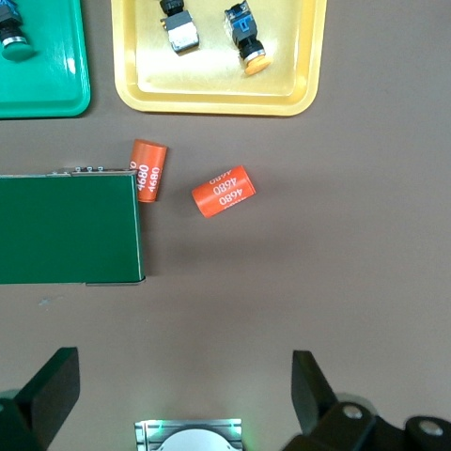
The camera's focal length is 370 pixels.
Q1. Measured only along the gripper's pointing direction, how far away from the fingertips is the orange cylinder at column 224, row 192? A rough figure will do.
A1. 0.35 m.

Q2. What's the horizontal offset of the orange cylinder at column 224, row 192 from the tool tip in this view? A rough figure will do.
A2. 0.03 m to the right.

Q3. What up/down adjustment of the end effector, in its own frame, centers it on the orange cylinder at column 224, row 192? A rough figure will do.
A3. 0.07 m up.

